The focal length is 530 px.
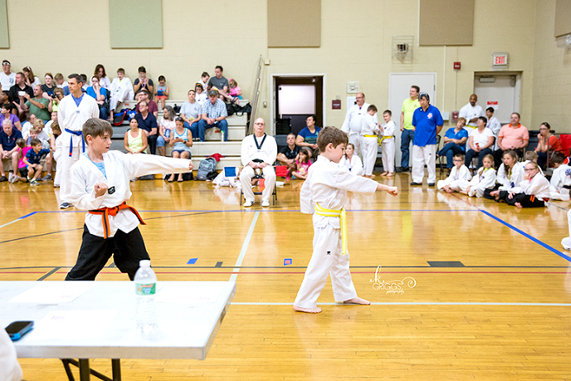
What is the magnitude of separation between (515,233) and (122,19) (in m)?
12.4

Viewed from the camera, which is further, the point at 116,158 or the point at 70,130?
the point at 70,130

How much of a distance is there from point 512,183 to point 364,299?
20.7 feet

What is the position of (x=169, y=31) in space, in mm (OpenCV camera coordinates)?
(-3354, -4588, 15266)

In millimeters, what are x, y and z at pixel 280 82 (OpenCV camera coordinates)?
(-173, -3427, 16766)

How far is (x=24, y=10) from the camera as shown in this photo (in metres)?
15.2

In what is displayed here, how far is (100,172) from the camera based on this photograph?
3.95 m

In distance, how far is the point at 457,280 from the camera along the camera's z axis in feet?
17.3

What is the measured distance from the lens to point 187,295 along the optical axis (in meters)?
2.63

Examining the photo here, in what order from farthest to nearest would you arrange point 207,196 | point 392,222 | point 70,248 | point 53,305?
point 207,196
point 392,222
point 70,248
point 53,305

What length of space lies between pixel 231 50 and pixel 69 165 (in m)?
7.99

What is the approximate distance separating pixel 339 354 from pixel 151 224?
4.91m

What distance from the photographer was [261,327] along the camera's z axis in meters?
4.18

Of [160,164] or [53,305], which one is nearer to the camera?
[53,305]

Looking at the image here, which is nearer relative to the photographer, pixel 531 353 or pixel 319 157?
pixel 531 353

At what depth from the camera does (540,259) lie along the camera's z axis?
19.7ft

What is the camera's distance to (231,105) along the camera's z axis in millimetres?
14668

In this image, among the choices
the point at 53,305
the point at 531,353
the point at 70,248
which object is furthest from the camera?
the point at 70,248

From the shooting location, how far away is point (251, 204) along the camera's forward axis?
9.53 m

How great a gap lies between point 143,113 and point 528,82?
1096 centimetres

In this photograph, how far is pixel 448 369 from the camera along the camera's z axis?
346 centimetres

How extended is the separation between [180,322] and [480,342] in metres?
2.54

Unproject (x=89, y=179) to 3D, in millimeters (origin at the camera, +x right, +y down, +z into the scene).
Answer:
(-1473, -81, 3937)
